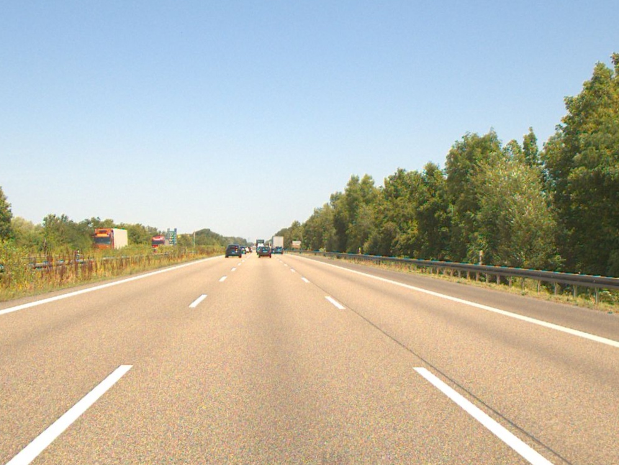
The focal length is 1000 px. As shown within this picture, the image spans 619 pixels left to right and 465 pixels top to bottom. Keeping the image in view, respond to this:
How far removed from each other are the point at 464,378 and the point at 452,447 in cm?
425

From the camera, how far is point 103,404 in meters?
9.75

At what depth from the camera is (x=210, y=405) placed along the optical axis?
385 inches

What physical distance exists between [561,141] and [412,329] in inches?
1438

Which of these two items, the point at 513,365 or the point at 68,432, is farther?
the point at 513,365

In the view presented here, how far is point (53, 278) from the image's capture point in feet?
120

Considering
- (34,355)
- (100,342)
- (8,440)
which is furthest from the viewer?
(100,342)

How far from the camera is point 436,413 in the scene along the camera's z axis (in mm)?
9414

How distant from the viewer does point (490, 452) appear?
7675 mm

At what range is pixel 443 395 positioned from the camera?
1068 centimetres

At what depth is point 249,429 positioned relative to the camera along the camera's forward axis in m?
8.53

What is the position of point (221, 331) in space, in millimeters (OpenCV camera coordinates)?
(-1616, 1730, 18427)

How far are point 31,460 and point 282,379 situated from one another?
4845mm

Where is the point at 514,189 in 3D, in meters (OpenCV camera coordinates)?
(9.59, -1.91, 47.26)

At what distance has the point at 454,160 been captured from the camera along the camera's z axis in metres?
56.9

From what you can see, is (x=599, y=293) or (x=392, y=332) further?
(x=599, y=293)

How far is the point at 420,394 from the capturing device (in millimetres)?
10685

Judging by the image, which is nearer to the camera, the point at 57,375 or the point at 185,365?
the point at 57,375

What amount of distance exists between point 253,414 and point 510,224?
38886 millimetres

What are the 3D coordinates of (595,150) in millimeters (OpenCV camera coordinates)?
(10081, -2736, 35620)

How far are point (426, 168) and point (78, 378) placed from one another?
2617 inches

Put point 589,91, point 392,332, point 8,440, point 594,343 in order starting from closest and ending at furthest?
point 8,440 → point 594,343 → point 392,332 → point 589,91

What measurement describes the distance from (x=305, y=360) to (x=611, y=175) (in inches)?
945
